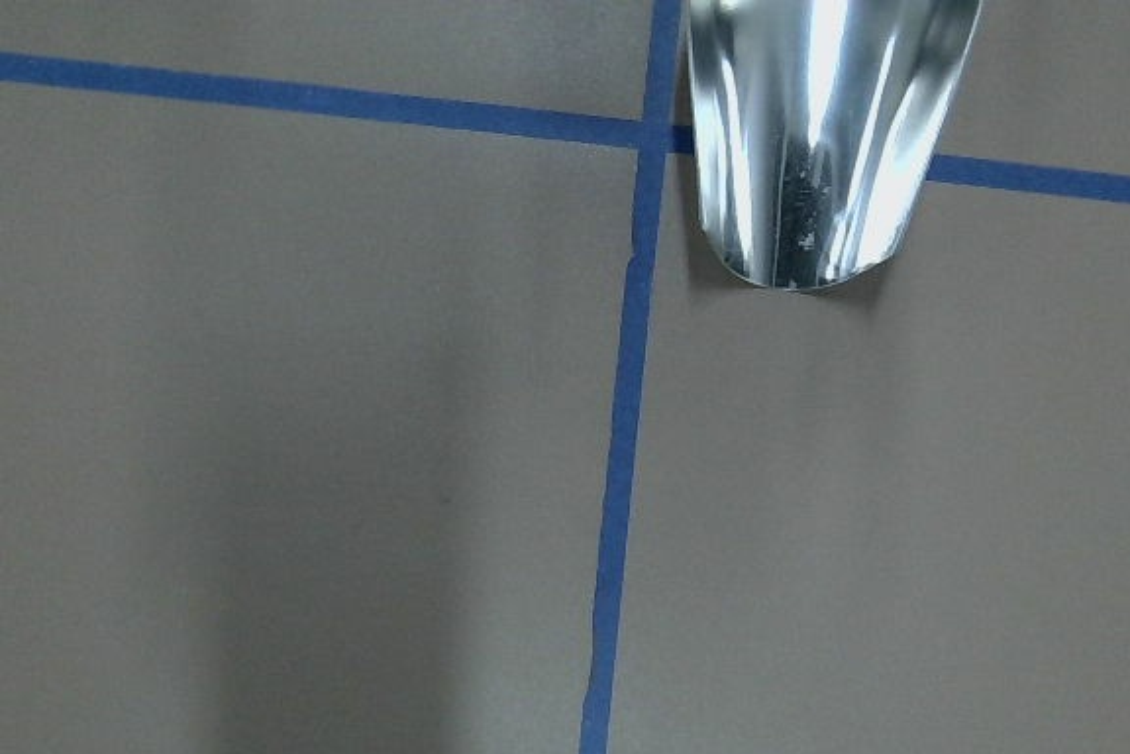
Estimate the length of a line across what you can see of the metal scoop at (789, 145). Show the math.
True size ~ 7.9 cm
Edges: (697, 145), (934, 145)
Apparent size = 934 - 697 = 237 px
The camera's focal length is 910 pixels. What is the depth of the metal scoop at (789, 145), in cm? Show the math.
Depth = focal length * true size / apparent size = 910 * 7.9 / 237 = 30.3 cm
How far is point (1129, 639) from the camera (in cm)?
34.5
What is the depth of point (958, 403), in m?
0.336
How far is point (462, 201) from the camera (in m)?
0.326
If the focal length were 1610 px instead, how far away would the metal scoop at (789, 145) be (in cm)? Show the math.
Depth = focal length * true size / apparent size = 1610 * 7.9 / 237 = 53.7 cm
